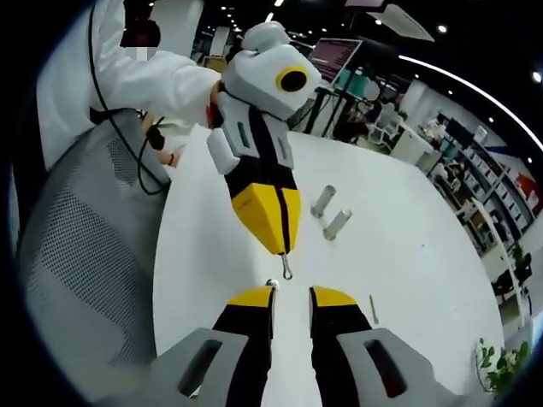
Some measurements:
Based on this photo, what's the distance between the surface at [167, 312] and the surface at [175, 174]?
=> Approximately 259 millimeters.
Distance between the surface at [400, 142] and the surface at [208, 244] please
=> Approximately 3610 millimeters.
What's the z-distance of the surface at [159, 240] from the camera?
=> Approximately 230 millimeters.
distance the surface at [202, 215] and the surface at [421, 310]
=> Approximately 450 millimeters.
I'd like to know which is nearer the camera: the surface at [208, 244] or the surface at [400, 142].
=> The surface at [208, 244].
Am I right that the surface at [421, 310] is closer to the camera than the surface at [167, 312], or not? Answer yes or no.
=> No.
Range to the surface at [202, 215]?
=> Approximately 281 millimeters.
